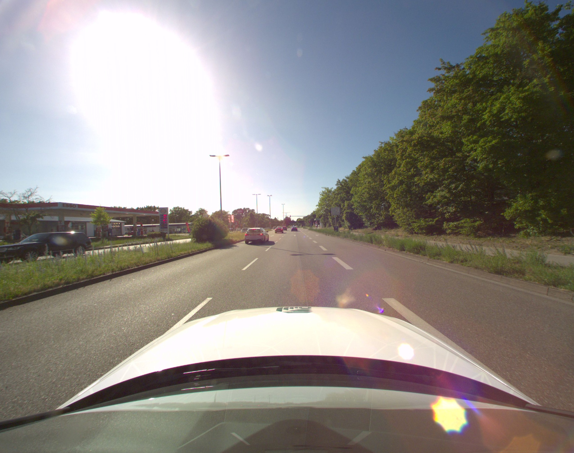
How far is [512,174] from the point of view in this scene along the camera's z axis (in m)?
9.99

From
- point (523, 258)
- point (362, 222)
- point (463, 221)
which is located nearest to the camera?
point (523, 258)

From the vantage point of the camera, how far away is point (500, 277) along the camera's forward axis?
18.3 feet

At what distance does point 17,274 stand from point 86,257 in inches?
90.1

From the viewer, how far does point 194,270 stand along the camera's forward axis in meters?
7.60

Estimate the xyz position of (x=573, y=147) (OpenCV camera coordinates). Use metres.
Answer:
(11.51, -3.14, 8.74)

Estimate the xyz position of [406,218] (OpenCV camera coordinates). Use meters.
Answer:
(10.14, -0.58, 18.89)

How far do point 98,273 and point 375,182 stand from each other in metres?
26.1

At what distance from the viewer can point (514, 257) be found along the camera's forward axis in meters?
6.74

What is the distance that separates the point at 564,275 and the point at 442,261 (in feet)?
10.5

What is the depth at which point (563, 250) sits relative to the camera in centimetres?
765

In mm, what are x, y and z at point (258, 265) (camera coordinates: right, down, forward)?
(-1259, 1529, 8276)

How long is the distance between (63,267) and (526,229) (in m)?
18.5

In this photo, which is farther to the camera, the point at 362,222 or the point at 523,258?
the point at 362,222

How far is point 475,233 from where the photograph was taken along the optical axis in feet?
40.8

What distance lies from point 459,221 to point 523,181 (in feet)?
14.7

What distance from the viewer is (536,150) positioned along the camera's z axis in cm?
940

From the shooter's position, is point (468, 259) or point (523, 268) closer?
point (523, 268)

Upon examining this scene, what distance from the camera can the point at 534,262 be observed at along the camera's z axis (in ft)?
20.0

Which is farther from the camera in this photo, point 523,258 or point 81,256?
point 81,256

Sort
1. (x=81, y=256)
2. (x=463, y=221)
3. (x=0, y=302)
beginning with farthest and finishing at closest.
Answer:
(x=463, y=221) → (x=81, y=256) → (x=0, y=302)

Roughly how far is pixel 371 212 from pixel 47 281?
28.9m

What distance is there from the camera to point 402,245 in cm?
1084
